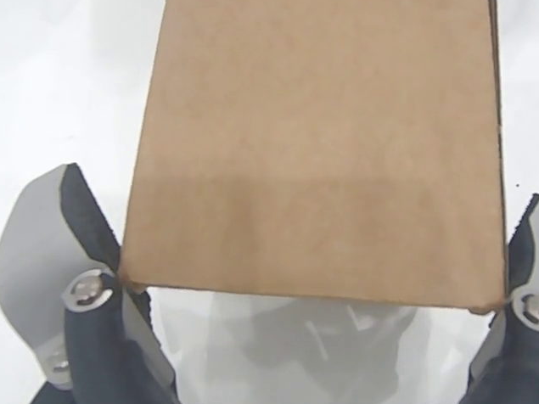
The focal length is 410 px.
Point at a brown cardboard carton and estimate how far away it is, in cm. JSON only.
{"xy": [319, 133], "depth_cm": 9.4}
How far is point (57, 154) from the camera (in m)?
0.170
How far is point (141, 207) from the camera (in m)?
0.088
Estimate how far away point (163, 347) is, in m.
0.149
